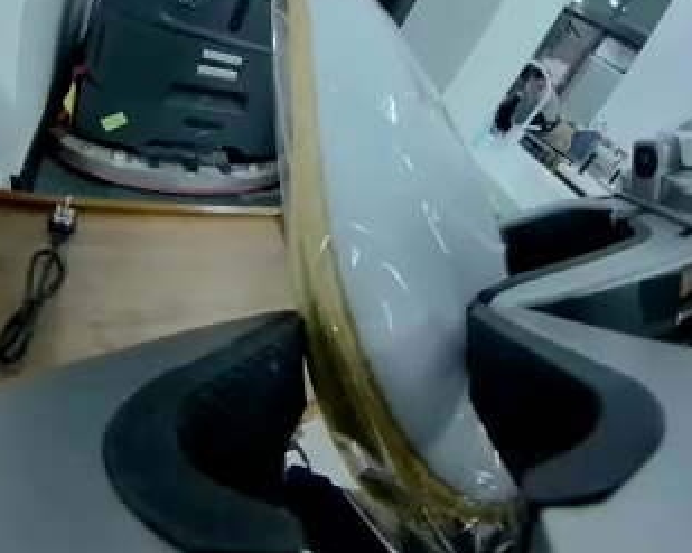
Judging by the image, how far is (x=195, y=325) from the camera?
37.9 centimetres

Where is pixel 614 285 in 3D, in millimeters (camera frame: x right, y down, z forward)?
(85, 9, 92)

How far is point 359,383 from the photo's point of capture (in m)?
0.098

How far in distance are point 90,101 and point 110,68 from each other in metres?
0.107

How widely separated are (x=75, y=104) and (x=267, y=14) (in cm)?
53.2

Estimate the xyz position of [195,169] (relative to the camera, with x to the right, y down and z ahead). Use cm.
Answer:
(-41.5, -26.9, 85.8)

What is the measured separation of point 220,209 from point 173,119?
0.464m

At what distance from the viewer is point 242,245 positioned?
1.526 ft

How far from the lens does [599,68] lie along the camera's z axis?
406.1 cm

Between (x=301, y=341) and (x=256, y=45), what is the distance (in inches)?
32.21

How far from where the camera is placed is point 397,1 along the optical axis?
0.801m

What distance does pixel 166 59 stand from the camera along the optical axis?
0.605m

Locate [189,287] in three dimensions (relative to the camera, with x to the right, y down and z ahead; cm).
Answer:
(-18.3, 2.0, 39.8)

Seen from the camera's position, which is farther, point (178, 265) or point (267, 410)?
point (178, 265)

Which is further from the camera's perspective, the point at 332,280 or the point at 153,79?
the point at 153,79

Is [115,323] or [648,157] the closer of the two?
[648,157]

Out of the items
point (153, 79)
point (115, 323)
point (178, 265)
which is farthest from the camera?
point (153, 79)

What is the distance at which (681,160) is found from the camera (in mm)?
115

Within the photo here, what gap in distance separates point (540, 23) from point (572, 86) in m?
5.985

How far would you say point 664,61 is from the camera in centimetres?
314.9

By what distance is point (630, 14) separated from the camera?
3357 mm

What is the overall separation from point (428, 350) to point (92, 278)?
1.260ft

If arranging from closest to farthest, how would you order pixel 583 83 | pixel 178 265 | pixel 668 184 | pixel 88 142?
pixel 668 184 < pixel 178 265 < pixel 88 142 < pixel 583 83
